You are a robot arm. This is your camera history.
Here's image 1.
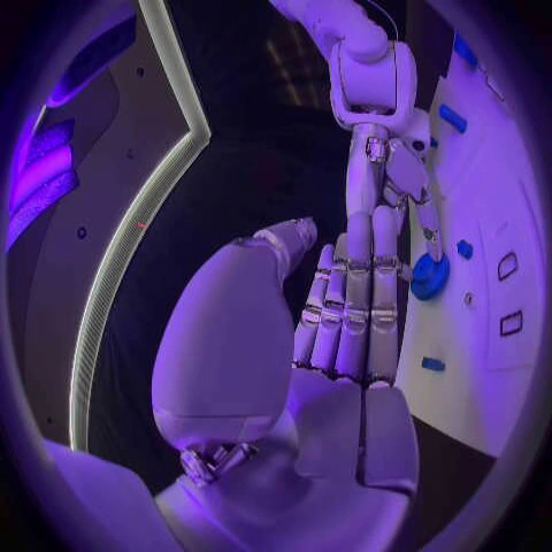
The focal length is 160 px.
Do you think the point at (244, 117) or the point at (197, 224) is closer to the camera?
the point at (197, 224)
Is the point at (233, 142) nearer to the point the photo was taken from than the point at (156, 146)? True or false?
false
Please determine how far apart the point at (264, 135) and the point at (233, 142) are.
~10.1 in
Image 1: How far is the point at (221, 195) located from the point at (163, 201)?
~19.2 in
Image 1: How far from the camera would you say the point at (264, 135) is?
~41.7 in
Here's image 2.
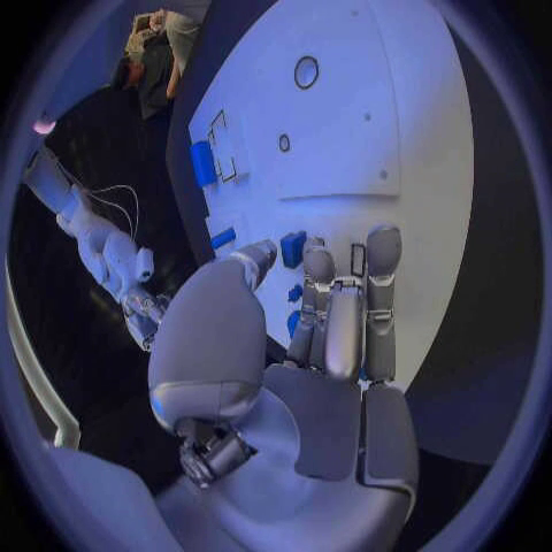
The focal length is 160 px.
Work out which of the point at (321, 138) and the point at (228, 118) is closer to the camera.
the point at (321, 138)
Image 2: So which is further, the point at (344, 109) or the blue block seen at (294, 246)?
the blue block seen at (294, 246)
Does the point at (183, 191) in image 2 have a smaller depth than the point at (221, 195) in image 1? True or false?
true
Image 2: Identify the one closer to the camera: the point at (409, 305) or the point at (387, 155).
the point at (387, 155)
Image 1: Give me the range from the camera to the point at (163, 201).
~35.6 in
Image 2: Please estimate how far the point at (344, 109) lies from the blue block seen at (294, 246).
~3.7 in
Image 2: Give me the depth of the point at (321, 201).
~4.8 in
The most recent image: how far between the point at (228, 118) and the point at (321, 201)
~5.0 in
